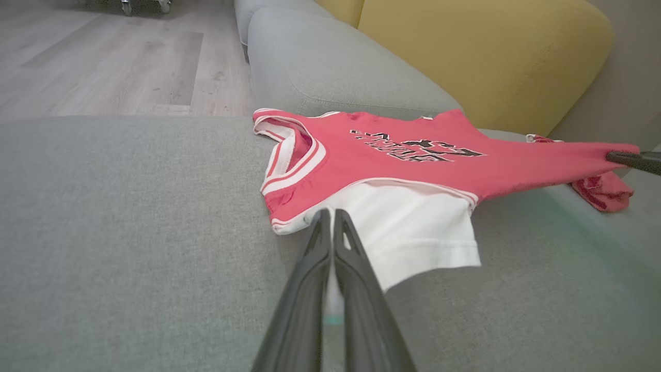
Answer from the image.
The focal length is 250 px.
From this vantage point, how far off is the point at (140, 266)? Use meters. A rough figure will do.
approx. 0.17 meters
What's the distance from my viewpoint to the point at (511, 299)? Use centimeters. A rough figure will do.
approx. 22 centimeters
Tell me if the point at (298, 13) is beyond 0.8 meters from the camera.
yes
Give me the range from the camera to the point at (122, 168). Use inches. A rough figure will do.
approx. 9 inches
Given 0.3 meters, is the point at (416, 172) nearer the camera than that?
yes
